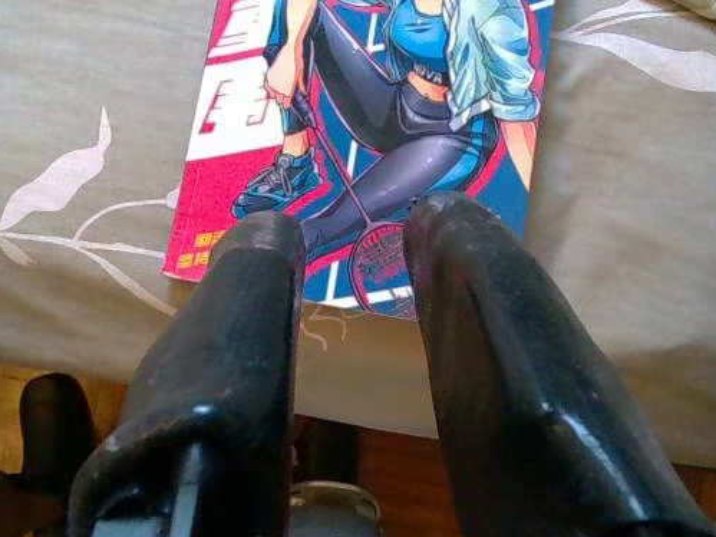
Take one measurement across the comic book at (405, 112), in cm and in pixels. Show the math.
Actual size ≈ 14.4 cm
Endpoints: (201, 81), (536, 132)
Apparent size = √((536 − 201)² + (132 − 81)²) = 339 px
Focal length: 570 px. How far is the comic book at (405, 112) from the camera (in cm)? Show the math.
Distance = focal length × actual size ÷ apparent size = 570 × 14.4 ÷ 339 = 24.2 cm
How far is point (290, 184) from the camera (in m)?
0.24
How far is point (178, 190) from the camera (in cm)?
25.2
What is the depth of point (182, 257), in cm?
24.1
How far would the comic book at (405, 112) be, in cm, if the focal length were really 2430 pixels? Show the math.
Distance = focal length × actual size ÷ apparent size = 2430 × 14.4 ÷ 339 = 103.2 cm
